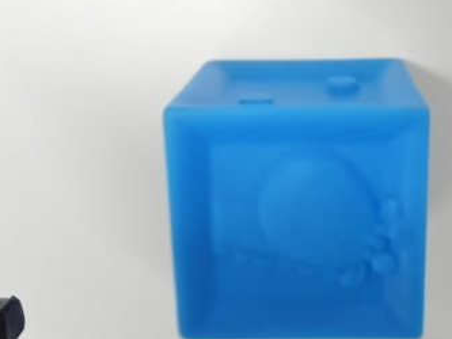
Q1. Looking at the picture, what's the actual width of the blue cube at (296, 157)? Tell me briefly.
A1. Close to 0.054 m.

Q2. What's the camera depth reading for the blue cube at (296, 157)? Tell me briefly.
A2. Roughly 0.144 m.

